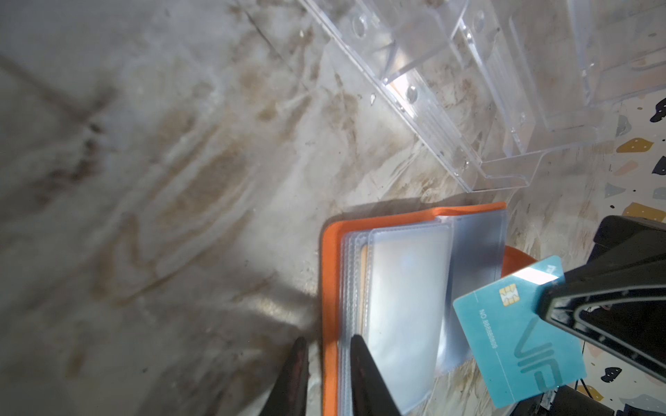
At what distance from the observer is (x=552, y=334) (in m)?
0.128

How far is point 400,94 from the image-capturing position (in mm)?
110

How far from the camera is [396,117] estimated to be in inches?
4.35

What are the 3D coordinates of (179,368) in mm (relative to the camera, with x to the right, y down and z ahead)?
(-47, 44, 73)

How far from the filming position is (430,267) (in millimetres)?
115

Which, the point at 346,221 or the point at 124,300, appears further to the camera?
the point at 346,221

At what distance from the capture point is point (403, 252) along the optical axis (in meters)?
0.104

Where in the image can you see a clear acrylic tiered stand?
(468,107)

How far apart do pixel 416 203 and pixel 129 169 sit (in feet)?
0.394

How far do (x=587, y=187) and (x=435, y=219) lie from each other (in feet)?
1.285

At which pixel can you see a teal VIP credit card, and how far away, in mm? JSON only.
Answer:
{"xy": [519, 335], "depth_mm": 128}

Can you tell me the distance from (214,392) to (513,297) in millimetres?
143

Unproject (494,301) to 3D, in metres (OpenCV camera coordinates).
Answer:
(0.087, 0.040, 0.122)

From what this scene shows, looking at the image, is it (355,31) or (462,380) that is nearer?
(355,31)

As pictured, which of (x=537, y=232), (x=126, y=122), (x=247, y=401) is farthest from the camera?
(x=537, y=232)

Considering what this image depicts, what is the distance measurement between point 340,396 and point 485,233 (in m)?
0.123

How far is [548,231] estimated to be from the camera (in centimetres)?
27.0

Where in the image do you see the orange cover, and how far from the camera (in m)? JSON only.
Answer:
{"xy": [330, 288], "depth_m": 0.097}

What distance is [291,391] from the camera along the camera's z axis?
2.64 inches

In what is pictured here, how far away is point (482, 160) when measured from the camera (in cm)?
16.1
